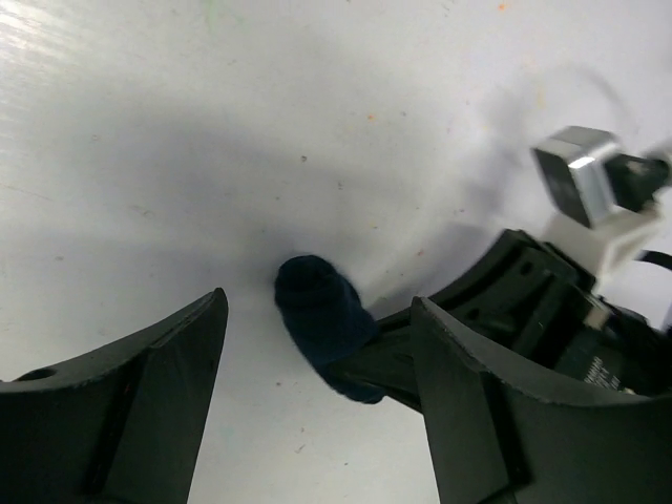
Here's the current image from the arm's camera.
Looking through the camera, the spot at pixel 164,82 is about 159 mm away.
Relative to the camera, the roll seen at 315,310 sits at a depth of 203 mm.
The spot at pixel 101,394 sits 70 mm from the camera.
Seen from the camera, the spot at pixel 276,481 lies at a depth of 258 mm.
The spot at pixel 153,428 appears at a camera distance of 90 mm.
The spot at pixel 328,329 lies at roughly 206 mm from the camera.
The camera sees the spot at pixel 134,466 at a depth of 82 mm.
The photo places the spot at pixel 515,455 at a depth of 63 mm.
